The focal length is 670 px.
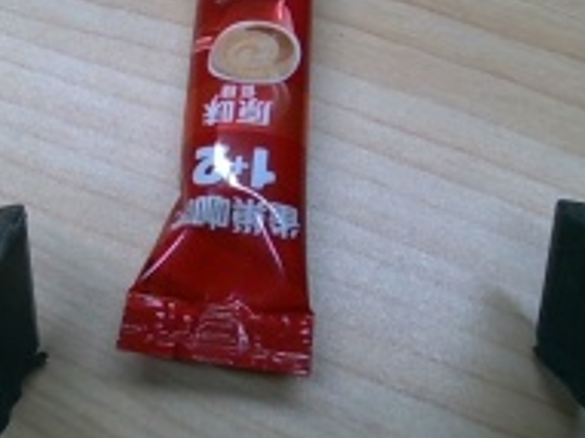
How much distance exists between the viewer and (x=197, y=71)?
0.111m

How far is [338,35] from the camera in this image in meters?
0.132

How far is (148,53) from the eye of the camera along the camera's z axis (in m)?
0.127

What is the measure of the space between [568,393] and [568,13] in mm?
78

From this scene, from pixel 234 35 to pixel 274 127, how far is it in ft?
0.068

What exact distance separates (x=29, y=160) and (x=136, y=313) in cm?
3.8

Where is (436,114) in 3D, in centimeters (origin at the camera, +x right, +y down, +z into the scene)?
(2.6, -1.9, 12.5)

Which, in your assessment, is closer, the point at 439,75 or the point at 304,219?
the point at 304,219

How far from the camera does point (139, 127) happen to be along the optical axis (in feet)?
0.391

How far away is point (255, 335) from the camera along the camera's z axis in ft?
0.316

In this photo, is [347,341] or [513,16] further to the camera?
[513,16]

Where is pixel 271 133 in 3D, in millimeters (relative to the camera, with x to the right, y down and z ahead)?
(-4, -13, 104)

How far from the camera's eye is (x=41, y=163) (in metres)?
0.114

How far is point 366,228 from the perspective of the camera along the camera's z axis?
0.372 feet

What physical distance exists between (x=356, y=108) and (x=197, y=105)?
3.2 centimetres

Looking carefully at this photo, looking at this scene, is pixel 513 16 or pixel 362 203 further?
pixel 513 16

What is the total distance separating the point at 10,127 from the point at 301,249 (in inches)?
2.32

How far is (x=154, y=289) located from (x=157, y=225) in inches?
0.65

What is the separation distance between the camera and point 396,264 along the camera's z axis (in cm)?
11.1

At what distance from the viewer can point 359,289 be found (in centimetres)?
10.8

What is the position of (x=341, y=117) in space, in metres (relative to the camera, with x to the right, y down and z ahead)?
(0.009, -0.019, 0.123)
